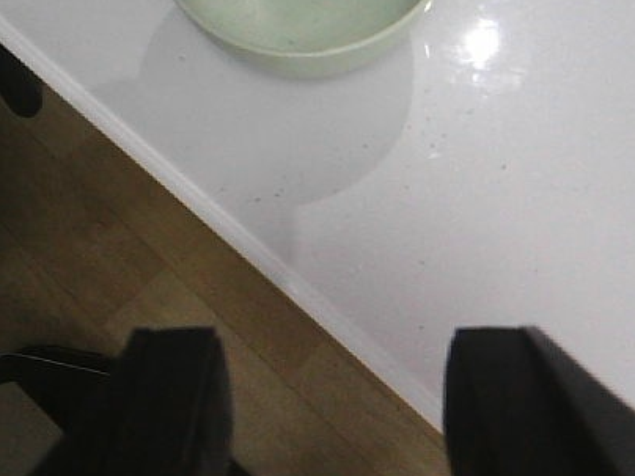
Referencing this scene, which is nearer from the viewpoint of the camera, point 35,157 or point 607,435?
point 607,435

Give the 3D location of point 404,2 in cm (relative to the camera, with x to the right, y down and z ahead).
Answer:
(4.2, -11.4, 36.7)

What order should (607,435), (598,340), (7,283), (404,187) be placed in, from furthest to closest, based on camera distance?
(7,283)
(404,187)
(598,340)
(607,435)

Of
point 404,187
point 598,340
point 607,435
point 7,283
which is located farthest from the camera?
point 7,283

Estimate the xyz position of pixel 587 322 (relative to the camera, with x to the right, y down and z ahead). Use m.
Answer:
(0.116, 0.036, 0.338)

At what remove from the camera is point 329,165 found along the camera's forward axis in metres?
0.362

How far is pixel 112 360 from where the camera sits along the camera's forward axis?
1.096m

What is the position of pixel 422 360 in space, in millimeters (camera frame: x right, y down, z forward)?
(44, 52, 334)

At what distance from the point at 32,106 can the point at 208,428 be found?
1.201 meters

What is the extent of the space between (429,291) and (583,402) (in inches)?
9.96

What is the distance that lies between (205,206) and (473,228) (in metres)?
0.124

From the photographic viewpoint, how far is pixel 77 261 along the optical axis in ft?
3.810

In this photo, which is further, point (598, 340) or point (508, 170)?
point (508, 170)

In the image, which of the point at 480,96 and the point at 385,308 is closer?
the point at 385,308

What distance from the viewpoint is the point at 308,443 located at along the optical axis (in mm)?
1072

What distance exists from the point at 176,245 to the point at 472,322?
0.868 m

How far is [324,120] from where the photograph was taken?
36.9cm

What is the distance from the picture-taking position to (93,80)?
0.379 metres

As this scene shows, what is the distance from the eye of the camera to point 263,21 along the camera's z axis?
1.240 ft

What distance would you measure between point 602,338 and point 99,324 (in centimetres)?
91.2

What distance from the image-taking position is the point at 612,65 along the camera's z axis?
0.377m

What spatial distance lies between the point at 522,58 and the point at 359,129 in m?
0.090

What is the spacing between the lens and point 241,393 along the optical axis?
1095mm
